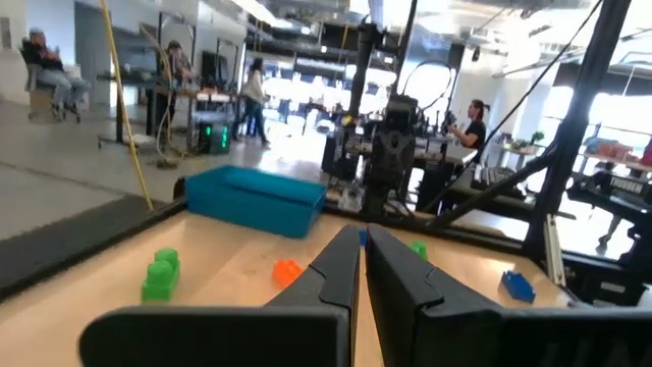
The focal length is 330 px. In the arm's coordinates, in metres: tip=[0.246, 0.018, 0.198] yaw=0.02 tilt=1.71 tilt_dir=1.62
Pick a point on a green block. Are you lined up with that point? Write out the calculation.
Green block: at (159, 284)
Spot straight below the gripper: below the image
Offset right in the image ≈ -0.179 m
Offset up in the image ≈ 0.241 m
Image right, in the arm's axes = (cos(yaw), sin(yaw)) = (cos(0.02), sin(0.02)) = (1.000, 0.020)
Image up, in the arm's axes = (-sin(yaw), cos(yaw)) = (-0.020, 1.000)
Move = offset right × image right + offset up × image up = -0.179 × (1.000, 0.020) + 0.241 × (-0.020, 1.000) = (-0.184, 0.237) m
Target = tip + move = (0.246, 0.018) + (-0.184, 0.237) = (0.062, 0.255) m
Distance to move = √((-0.184)² + 0.237²) = 0.300 m
Lined up (within 0.02 m)? 0.300 ≥ 0.02, so no
